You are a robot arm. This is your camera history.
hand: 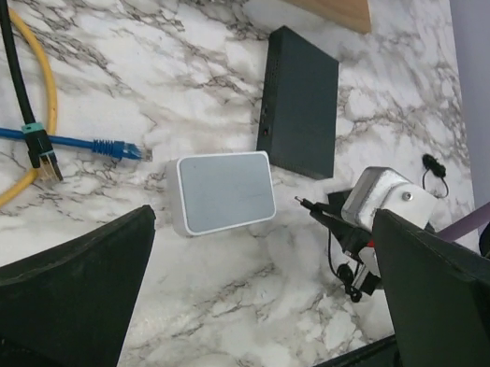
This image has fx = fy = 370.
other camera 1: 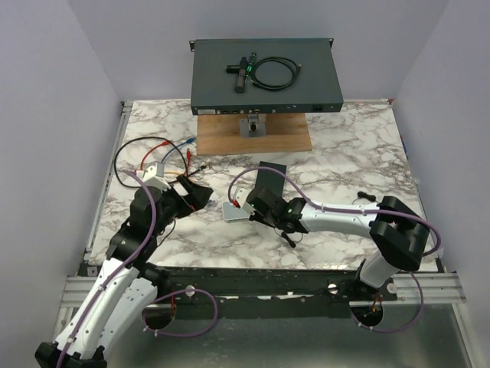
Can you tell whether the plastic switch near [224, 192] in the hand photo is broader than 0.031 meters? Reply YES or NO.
YES

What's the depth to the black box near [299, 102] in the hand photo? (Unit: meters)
0.42 meters

